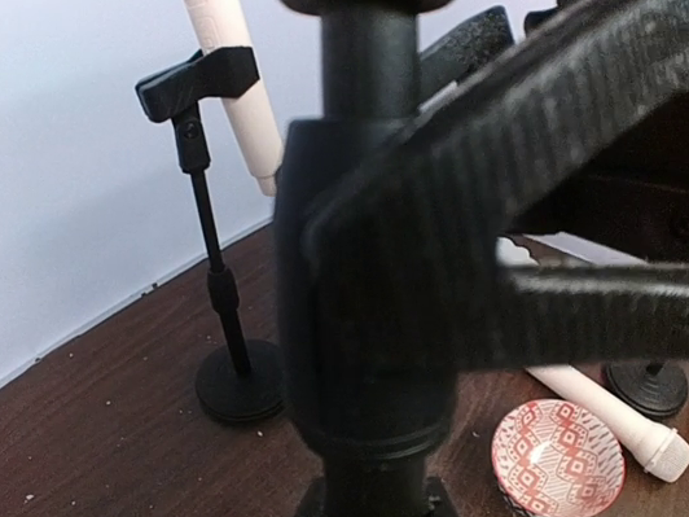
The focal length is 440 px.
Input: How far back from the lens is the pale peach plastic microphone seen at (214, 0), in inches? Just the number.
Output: 9.1
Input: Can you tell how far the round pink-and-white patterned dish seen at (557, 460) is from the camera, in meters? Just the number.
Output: 0.333
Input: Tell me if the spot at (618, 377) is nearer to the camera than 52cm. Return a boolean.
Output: True
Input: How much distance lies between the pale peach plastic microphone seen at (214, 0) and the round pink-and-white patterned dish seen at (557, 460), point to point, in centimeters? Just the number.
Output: 45.0
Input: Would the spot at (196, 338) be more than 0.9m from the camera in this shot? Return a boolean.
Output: False
